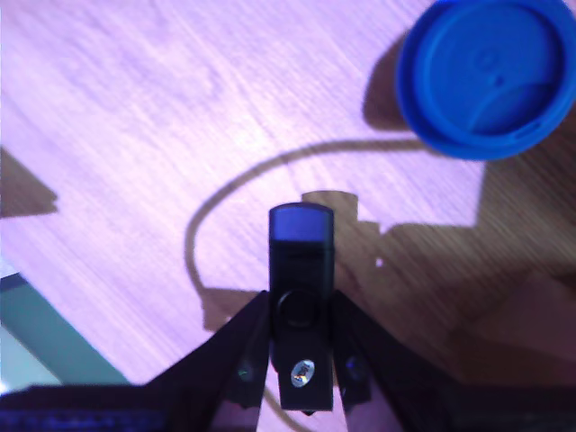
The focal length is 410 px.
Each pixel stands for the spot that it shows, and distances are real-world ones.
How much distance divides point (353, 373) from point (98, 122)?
12.2 cm

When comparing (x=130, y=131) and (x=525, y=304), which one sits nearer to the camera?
(x=525, y=304)

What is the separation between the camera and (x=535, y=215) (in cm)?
12.8

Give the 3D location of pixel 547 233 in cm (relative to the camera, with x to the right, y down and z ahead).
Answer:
(7.9, 0.5, 12.8)

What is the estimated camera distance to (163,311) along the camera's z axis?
0.162 metres

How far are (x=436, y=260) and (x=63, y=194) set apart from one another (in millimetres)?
140

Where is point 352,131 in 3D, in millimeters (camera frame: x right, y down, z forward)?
(19, -27, 133)

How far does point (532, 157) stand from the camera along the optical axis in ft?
0.409

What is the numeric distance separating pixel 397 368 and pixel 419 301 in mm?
61

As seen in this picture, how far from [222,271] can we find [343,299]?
0.051m

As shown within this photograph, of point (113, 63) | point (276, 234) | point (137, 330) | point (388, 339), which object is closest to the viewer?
point (388, 339)

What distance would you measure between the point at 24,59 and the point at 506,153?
16.2 cm

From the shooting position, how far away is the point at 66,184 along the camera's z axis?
157 millimetres

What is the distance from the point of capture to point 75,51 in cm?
14.5

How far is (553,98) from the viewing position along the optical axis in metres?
0.083

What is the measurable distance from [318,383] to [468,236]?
0.218ft

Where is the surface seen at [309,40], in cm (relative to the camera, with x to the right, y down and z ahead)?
(0.5, -5.5, 12.9)

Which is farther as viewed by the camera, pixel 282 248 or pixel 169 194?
pixel 169 194

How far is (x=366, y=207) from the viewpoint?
13.7 cm

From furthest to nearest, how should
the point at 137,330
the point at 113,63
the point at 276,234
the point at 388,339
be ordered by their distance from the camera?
1. the point at 137,330
2. the point at 113,63
3. the point at 276,234
4. the point at 388,339

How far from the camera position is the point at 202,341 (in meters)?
0.161

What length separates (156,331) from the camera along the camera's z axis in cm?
16.5
